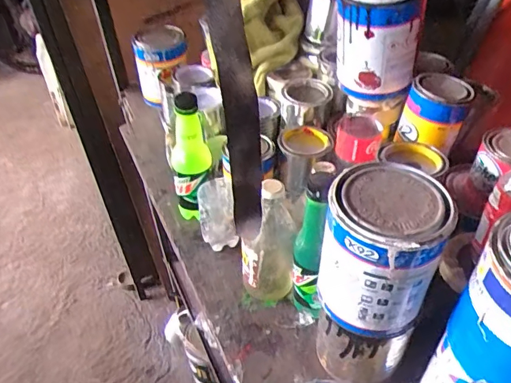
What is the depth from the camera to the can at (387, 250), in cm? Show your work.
Edge pixels: (387, 161), (387, 338)
Physical span across the view ~ 16.2 cm
Span in the image = 338 - 161 = 177 px
Focal length ~ 460 px
Distance = focal length * physical span / span in the image = 460 * 16.2 / 177 = 42.1 cm
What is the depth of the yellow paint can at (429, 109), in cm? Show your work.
Edge pixels: (449, 74), (426, 144)
Physical span across the view ~ 8.9 cm
Span in the image = sqrt((449 - 426)**2 + (144 - 74)**2) = 74 px
Distance = focal length * physical span / span in the image = 460 * 8.9 / 74 = 55.3 cm
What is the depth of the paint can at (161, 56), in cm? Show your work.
Edge pixels: (159, 25), (159, 106)
Physical span across the view ~ 16.3 cm
Span in the image = 106 - 25 = 81 px
Distance = focal length * physical span / span in the image = 460 * 16.3 / 81 = 92.6 cm
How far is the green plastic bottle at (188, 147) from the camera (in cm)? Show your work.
Edge pixels: (174, 96), (198, 219)
Physical span across the view ~ 17.9 cm
Span in the image = sqrt((198 - 174)**2 + (219 - 96)**2) = 125 px
Distance = focal length * physical span / span in the image = 460 * 17.9 / 125 = 65.9 cm
